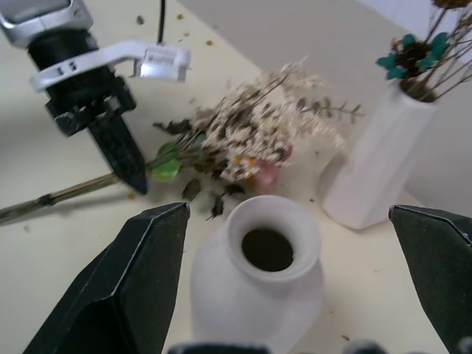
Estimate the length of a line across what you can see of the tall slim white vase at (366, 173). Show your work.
Actual size ≈ 14.2 cm
Edges: (338, 222), (411, 98)
Apparent size = √((411 − 338)² + (222 − 98)²) = 144 px
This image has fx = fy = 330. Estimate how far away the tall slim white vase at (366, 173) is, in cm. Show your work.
Distance = focal length × actual size ÷ apparent size = 330 × 14.2 ÷ 144 = 32.5 cm
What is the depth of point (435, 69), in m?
0.25
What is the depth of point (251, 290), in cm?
16.7
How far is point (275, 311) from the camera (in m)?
0.17
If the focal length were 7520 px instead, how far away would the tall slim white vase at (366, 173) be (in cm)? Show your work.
Distance = focal length × actual size ÷ apparent size = 7520 × 14.2 ÷ 144 = 741.6 cm
